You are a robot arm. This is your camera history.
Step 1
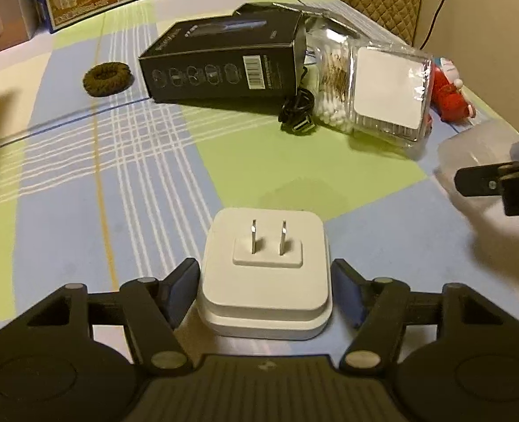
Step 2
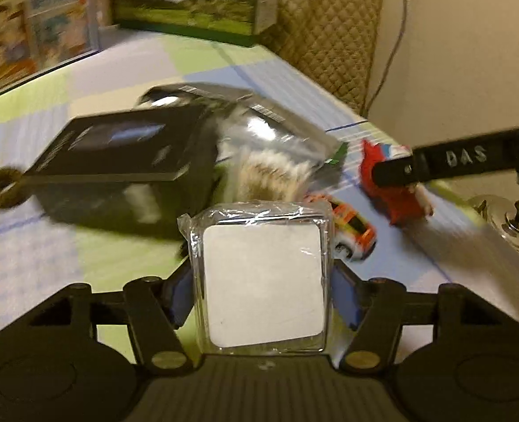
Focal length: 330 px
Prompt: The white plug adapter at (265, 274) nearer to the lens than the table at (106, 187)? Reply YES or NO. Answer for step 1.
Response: YES.

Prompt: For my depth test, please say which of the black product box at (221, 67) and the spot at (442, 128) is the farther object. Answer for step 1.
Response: The spot at (442, 128).

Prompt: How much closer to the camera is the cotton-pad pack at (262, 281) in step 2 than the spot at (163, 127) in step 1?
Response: 0.113 m.

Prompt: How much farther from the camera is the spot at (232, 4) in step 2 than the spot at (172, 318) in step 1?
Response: 0.313 m.

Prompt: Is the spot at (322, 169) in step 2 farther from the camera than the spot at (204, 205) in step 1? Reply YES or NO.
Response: YES.

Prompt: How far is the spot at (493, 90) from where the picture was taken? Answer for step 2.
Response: ~0.574 m.

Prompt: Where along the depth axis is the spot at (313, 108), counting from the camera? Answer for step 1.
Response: ~0.241 m.

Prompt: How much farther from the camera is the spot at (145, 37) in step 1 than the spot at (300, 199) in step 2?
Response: 0.120 m.

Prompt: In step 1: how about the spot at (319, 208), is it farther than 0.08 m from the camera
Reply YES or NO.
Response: YES.

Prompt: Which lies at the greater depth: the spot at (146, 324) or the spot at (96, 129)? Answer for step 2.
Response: The spot at (96, 129).

